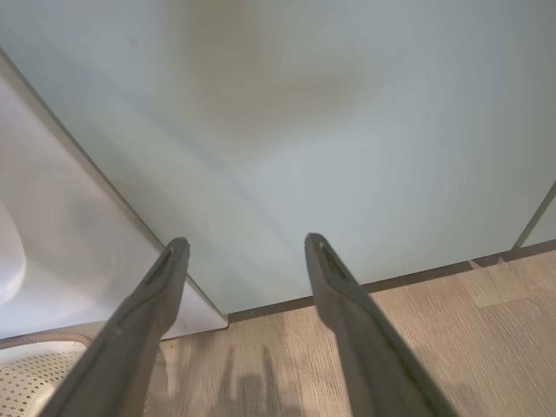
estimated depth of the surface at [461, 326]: 44.8 centimetres
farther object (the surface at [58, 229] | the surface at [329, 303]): the surface at [58, 229]
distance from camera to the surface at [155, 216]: 25.5 centimetres
